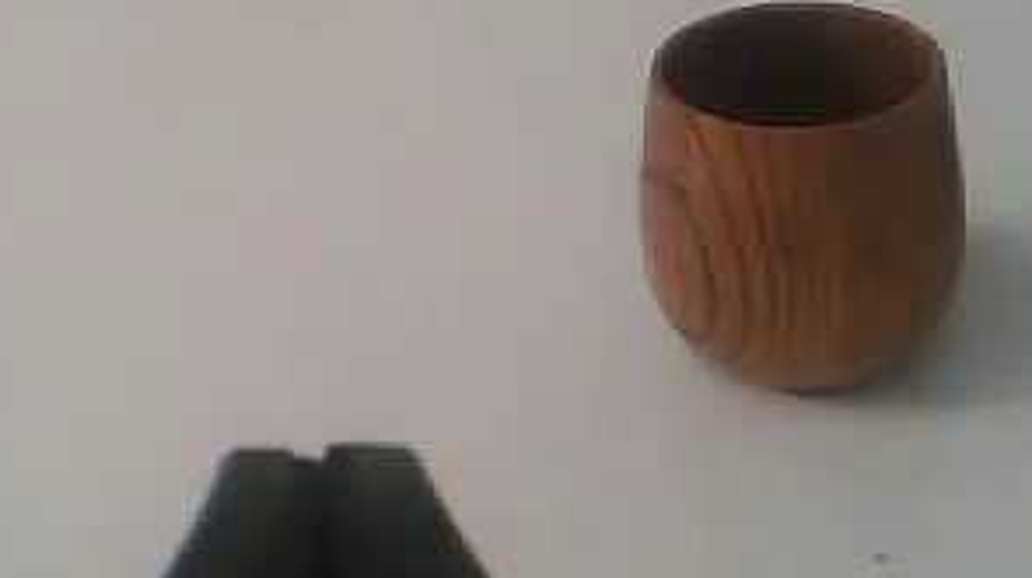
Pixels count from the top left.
(1) To grasp the wooden cup at x=802, y=201, what opening width is needed?
Solution: I'd estimate 2.8 inches.
(2) Report the depth value at the wooden cup at x=802, y=201.
Solution: Roughly 14.9 inches.
